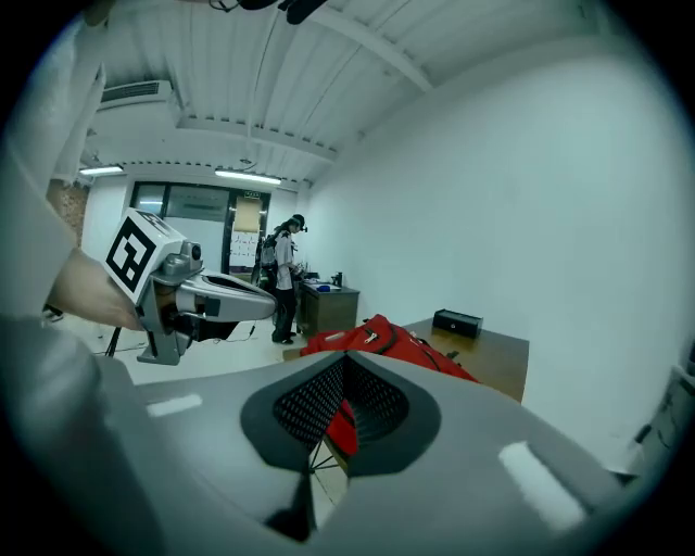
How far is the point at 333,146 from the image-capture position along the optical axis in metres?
2.334

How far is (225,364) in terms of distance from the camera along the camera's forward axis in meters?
1.358

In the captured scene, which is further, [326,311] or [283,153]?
[283,153]

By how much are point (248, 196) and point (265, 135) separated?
2028mm

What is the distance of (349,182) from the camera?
6.812 feet

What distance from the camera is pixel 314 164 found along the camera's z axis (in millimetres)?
2888

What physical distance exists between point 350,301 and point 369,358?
167.4cm

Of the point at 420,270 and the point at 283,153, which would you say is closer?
the point at 420,270

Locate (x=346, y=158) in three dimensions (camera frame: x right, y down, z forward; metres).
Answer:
(-0.009, -1.720, 2.173)

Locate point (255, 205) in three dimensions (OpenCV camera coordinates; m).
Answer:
(-2.261, -1.643, 3.574)

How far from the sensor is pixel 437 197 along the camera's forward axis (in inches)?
40.43

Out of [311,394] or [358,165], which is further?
[358,165]

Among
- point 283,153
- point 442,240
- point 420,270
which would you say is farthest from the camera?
point 283,153

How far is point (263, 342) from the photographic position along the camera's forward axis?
1908 mm

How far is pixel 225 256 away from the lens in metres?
3.389

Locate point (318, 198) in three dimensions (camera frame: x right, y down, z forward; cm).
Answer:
(-56.0, -144.4, 300.3)

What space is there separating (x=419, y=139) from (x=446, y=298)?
132.2 cm

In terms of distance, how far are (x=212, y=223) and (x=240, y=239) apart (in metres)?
0.808

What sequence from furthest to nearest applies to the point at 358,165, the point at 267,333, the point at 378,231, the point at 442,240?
1. the point at 267,333
2. the point at 358,165
3. the point at 378,231
4. the point at 442,240

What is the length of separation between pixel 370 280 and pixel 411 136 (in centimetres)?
144.3

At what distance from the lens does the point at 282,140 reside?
6.585 ft

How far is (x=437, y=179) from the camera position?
3.342ft

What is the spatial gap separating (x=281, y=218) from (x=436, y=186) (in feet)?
12.124
